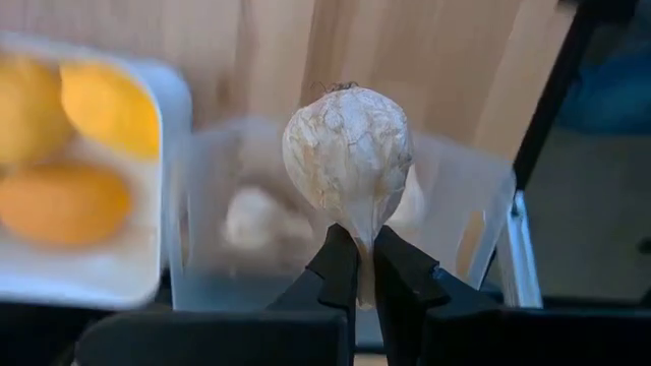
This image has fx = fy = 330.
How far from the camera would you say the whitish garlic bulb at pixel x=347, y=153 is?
8.9 cm
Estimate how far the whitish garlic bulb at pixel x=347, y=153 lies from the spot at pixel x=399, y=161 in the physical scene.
1.5 cm
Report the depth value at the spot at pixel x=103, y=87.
16.7 cm
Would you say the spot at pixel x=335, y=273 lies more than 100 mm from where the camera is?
no
